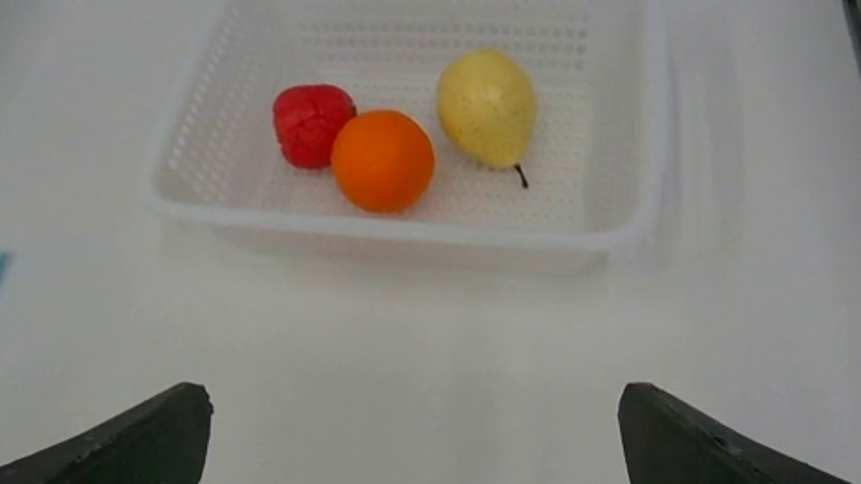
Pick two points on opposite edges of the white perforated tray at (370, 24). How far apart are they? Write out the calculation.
True span ≈ 34.9 cm
Edges: (170, 103), (668, 112)
Span in the image = √((668 − 170)² + (112 − 103)²) = 498 px
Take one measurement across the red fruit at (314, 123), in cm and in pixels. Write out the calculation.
True span ≈ 6.3 cm
Edges: (314, 86), (314, 168)
Span in the image = 168 − 86 = 82 px
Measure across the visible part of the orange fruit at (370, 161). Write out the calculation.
True span ≈ 7.3 cm
Edges: (333, 161), (433, 161)
Span in the image = 433 − 333 = 100 px
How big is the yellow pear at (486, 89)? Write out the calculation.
True span ≈ 8.5 cm
Edges: (486, 49), (486, 163)
Span in the image = 163 − 49 = 114 px
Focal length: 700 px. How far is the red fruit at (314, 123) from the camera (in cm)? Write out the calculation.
Depth = focal length × true span ÷ span in the image = 700 × 6.3 ÷ 82 = 53.8 cm
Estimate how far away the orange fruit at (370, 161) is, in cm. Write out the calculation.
Depth = focal length × true span ÷ span in the image = 700 × 7.3 ÷ 100 = 51.1 cm
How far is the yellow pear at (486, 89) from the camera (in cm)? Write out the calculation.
Depth = focal length × true span ÷ span in the image = 700 × 8.5 ÷ 114 = 52.2 cm
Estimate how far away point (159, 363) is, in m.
0.52
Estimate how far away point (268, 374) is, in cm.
50.8
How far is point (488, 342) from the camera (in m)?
0.50
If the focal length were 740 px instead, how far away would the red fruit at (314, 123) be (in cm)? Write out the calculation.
Depth = focal length × true span ÷ span in the image = 740 × 6.3 ÷ 82 = 56.9 cm
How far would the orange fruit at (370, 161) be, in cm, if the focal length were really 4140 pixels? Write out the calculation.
Depth = focal length × true span ÷ span in the image = 4140 × 7.3 ÷ 100 = 302.2 cm
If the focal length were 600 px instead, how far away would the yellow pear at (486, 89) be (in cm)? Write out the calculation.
Depth = focal length × true span ÷ span in the image = 600 × 8.5 ÷ 114 = 44.7 cm
